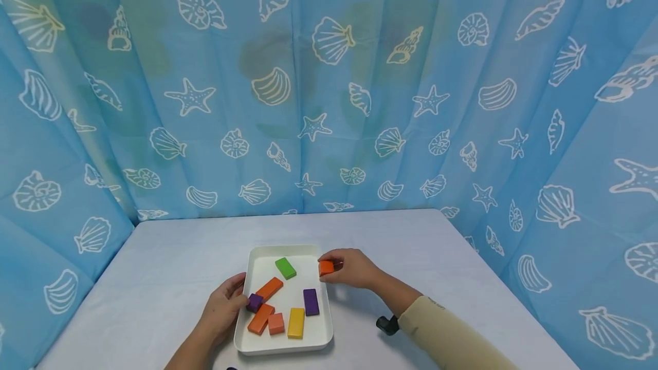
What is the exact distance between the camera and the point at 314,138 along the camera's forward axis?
71.2cm

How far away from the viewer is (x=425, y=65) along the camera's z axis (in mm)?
645

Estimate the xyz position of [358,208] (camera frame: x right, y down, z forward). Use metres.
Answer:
(0.122, 0.089, 0.888)

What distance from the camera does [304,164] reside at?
2.519 feet

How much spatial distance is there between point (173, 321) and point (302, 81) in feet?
2.083

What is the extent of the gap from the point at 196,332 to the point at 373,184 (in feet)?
2.021

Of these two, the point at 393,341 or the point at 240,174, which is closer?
the point at 393,341

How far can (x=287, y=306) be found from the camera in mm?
561

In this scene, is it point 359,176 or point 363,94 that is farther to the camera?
point 359,176

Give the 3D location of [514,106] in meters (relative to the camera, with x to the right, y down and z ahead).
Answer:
(0.510, -0.235, 0.680)

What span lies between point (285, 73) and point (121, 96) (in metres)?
0.375

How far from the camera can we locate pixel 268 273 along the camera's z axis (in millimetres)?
631

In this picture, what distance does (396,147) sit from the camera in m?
0.763

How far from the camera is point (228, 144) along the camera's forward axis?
2.216ft

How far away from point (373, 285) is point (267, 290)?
0.825 ft

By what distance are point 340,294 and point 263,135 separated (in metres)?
0.485

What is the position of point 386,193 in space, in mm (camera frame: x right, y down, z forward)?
(214, 29, 862)

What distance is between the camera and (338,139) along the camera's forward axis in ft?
2.358

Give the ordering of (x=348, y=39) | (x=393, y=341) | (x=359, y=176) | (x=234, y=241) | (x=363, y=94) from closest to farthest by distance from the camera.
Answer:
(x=393, y=341), (x=348, y=39), (x=363, y=94), (x=234, y=241), (x=359, y=176)

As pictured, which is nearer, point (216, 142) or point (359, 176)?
point (216, 142)

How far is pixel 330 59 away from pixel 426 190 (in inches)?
22.25

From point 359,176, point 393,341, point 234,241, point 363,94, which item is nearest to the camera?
point 393,341

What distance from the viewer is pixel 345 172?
2.548ft
